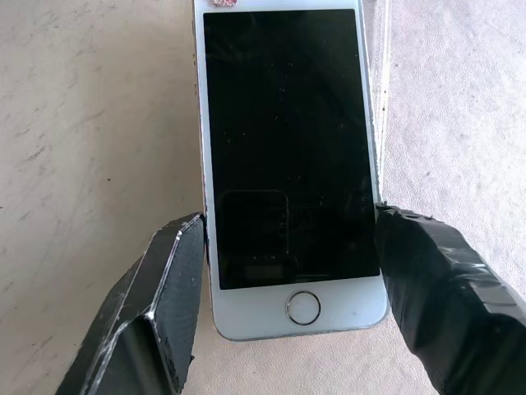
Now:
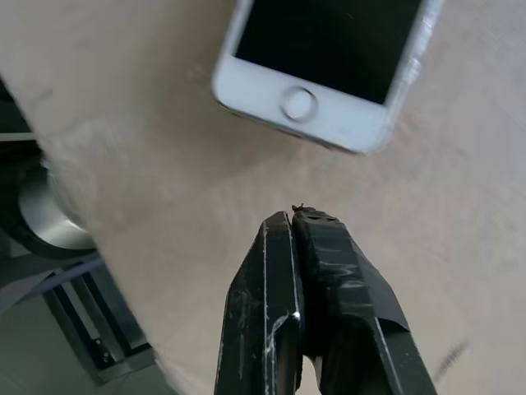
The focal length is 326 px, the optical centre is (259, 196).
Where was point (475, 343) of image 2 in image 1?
out of view
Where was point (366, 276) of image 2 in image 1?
on the gripper
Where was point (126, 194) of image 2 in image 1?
out of view
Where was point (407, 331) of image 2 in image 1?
on the gripper
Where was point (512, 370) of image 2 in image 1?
out of view
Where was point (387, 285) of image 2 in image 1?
on the gripper
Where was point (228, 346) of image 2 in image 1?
on the gripper
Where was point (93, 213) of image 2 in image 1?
out of view
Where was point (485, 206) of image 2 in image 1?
out of view
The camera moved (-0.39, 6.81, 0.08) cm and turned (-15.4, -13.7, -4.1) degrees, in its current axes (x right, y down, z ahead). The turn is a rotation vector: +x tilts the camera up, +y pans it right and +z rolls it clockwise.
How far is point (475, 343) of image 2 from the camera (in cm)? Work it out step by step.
In image 1: out of view, so can't triangulate
Estimated depth ≈ 12.9 cm
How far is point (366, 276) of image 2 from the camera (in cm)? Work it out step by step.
In image 1: it moves with the camera, so can't triangulate
Estimated depth ≈ 6.2 cm
